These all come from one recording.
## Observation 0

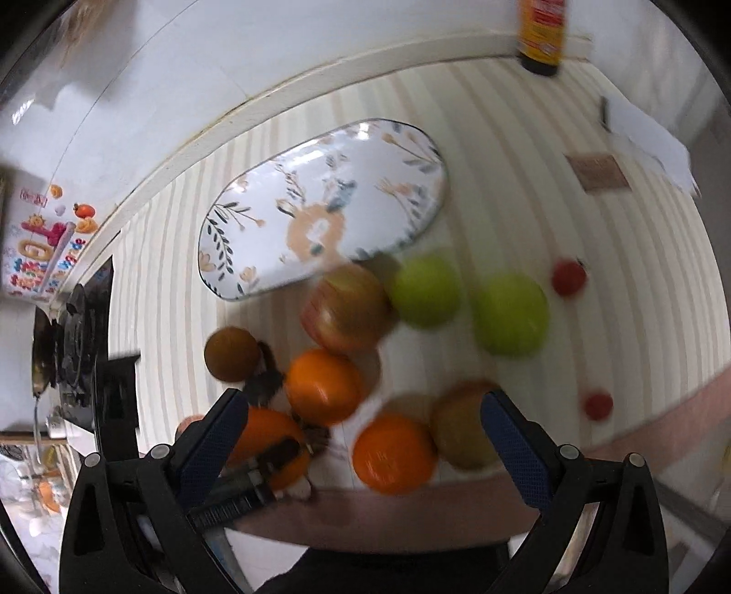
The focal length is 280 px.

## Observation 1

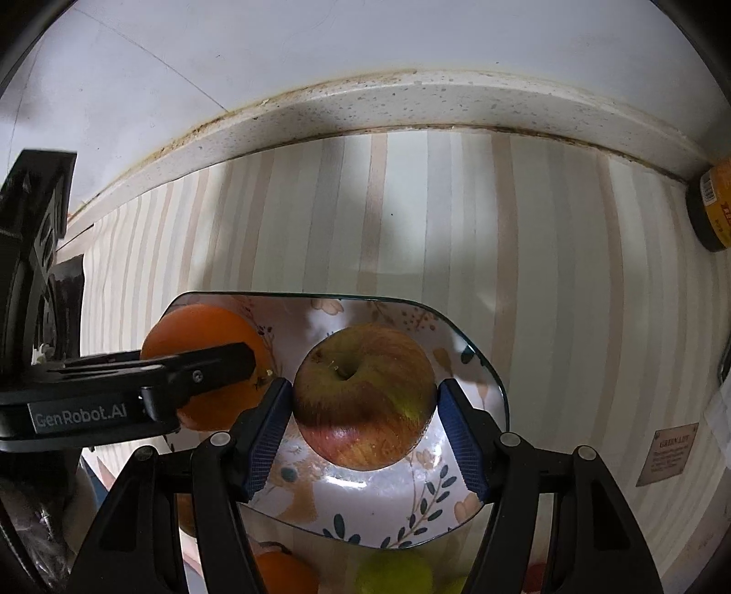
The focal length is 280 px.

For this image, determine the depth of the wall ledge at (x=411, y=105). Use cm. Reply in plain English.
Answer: Its depth is about 14.5 cm.
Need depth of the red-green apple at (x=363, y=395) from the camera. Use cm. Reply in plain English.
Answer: I'd estimate 9.3 cm.
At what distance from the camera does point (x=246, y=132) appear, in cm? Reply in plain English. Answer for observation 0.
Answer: The depth is 29.6 cm.
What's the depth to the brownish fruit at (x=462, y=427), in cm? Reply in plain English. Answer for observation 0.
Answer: Its depth is about 13.9 cm.
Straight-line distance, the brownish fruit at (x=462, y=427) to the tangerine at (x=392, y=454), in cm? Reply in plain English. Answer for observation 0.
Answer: Roughly 4.3 cm.
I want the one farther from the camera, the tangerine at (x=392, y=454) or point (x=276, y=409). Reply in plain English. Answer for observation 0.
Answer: Point (x=276, y=409) is deeper.
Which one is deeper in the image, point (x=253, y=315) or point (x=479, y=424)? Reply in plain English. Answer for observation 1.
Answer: Point (x=253, y=315) is farther.
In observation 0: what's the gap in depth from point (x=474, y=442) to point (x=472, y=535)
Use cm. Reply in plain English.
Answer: 2.6 cm.
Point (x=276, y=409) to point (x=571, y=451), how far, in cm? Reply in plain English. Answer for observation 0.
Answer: That's roughly 21.8 cm.
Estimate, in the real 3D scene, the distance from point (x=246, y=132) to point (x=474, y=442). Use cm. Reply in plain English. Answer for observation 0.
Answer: About 41.0 cm.
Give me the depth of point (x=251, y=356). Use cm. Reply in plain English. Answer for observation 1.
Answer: I'd say 13.4 cm.
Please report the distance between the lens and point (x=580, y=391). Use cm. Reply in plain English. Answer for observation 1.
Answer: Around 12.9 cm.
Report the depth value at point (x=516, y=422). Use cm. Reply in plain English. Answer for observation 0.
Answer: Point (x=516, y=422) sits about 8.0 cm away.
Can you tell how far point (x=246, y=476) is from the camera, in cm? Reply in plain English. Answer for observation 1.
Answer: It's roughly 6.2 cm from the lens.
